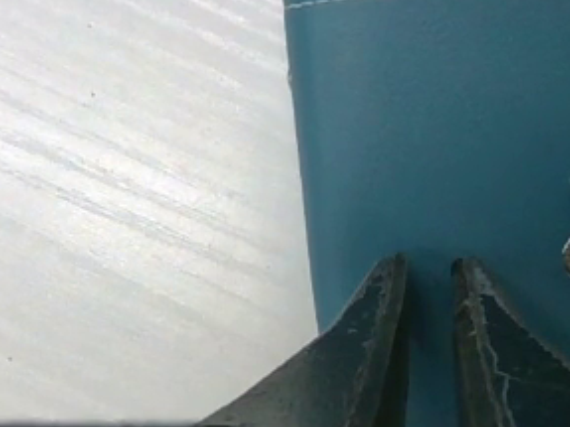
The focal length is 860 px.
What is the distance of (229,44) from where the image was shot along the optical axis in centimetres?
16.4

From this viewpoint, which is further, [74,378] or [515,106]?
[74,378]

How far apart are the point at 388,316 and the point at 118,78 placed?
0.080m

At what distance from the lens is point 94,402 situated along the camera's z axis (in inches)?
6.94

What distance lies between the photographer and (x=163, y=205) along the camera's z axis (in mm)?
170

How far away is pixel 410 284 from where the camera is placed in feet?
0.498

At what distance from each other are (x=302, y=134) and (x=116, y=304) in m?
0.051

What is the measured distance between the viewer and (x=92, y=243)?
17.2cm

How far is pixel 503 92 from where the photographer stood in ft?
0.472

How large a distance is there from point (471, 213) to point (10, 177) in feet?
0.284

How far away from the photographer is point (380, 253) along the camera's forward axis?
152mm

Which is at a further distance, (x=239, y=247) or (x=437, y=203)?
(x=239, y=247)

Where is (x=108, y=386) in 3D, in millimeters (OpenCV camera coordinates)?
(-33, 33, 176)

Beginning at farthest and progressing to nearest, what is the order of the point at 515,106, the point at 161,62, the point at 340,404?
the point at 161,62 → the point at 515,106 → the point at 340,404

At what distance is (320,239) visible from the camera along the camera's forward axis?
0.154 m

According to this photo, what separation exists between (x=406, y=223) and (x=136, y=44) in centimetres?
6.1

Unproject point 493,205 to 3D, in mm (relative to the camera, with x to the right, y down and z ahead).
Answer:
(37, -1, 147)

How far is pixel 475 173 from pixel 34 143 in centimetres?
8.3

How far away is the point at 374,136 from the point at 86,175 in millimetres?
57

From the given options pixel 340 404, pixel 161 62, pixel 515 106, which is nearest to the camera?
pixel 340 404

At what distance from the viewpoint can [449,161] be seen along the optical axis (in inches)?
5.80

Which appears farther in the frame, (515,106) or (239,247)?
(239,247)

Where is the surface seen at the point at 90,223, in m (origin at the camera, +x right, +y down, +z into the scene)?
(-0.036, 0.002, 0.171)
